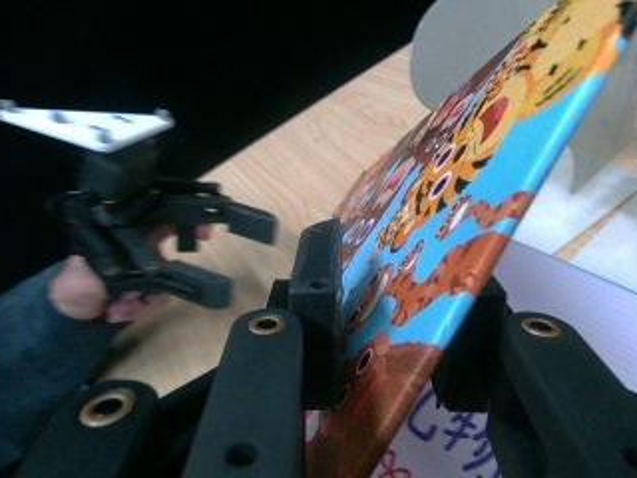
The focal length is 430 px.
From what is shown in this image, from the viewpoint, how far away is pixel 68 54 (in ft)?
2.57

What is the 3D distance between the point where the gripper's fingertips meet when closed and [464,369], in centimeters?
3.9

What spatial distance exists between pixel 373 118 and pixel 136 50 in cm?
54.5

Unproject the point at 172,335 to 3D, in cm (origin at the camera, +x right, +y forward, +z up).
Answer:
(-13.2, 39.6, -8.7)

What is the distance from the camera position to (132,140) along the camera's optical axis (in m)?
0.27

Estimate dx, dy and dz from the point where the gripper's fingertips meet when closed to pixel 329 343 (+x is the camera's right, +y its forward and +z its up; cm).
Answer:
(-1.1, -3.1, -1.3)

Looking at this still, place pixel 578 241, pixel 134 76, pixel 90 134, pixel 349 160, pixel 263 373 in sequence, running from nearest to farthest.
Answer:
pixel 263 373, pixel 90 134, pixel 578 241, pixel 349 160, pixel 134 76

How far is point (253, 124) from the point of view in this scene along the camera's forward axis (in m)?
1.00

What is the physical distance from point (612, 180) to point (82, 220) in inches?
15.43

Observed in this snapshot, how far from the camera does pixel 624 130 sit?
333 millimetres

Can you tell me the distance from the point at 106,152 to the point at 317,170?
266 mm

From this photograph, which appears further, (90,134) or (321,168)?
(321,168)

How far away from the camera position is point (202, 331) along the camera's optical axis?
0.39 meters

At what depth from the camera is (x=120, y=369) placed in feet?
1.28

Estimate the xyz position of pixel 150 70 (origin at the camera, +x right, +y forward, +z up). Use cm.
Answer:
(-32.5, 85.0, 32.7)

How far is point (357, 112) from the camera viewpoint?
1.811 feet

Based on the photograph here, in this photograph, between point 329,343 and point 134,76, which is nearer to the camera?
point 329,343

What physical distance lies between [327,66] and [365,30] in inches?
4.93

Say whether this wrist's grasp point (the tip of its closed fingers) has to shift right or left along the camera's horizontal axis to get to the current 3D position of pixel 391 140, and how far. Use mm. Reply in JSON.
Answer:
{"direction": "right", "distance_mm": 69}

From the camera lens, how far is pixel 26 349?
347 mm

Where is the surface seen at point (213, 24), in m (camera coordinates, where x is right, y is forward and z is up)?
(-0.206, 0.862, 0.424)

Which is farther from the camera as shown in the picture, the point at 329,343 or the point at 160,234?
the point at 160,234

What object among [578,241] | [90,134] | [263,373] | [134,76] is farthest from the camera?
[134,76]

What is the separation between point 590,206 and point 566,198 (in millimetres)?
19

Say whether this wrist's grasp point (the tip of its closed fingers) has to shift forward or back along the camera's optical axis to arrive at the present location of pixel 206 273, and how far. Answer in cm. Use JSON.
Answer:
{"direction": "forward", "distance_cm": 14.8}

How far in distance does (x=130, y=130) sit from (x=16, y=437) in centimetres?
28.6

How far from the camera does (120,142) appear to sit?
10.28 inches
